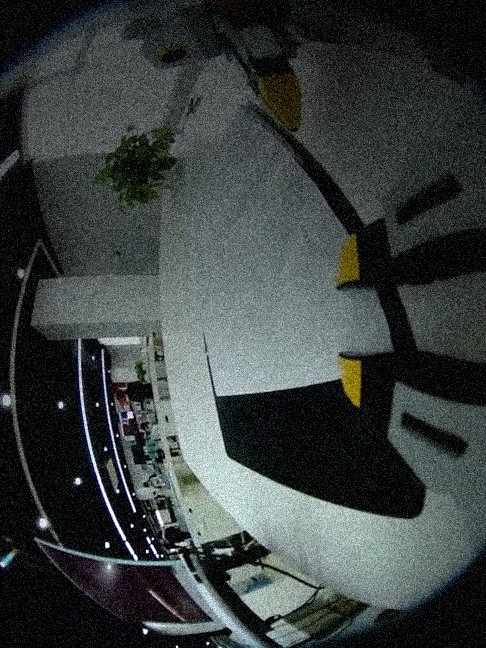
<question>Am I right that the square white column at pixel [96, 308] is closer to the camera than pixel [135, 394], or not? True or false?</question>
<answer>true</answer>
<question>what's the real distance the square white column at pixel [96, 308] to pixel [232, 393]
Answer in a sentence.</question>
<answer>The segment joining the square white column at pixel [96, 308] and pixel [232, 393] has a length of 283 cm.</answer>
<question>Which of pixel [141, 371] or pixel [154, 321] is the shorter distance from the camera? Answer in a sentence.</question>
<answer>Of the two, pixel [141, 371] and pixel [154, 321], the one nearest the camera is pixel [154, 321].</answer>
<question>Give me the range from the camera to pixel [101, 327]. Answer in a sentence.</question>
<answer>Pixel [101, 327] sits 244 cm from the camera.</answer>
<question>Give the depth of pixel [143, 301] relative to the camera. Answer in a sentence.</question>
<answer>The z-distance from the camera to pixel [143, 301] is 268 cm.</answer>
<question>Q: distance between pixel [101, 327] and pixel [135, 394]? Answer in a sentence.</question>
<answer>The Euclidean distance from pixel [101, 327] to pixel [135, 394] measures 202 cm.</answer>
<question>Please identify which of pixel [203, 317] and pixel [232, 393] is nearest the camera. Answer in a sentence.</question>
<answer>Weighing pixel [203, 317] against pixel [232, 393] for camera distance, the nearer is pixel [232, 393].</answer>
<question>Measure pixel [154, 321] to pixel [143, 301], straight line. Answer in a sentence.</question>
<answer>The estimated distance from pixel [143, 301] to pixel [154, 321] is 33 cm.</answer>
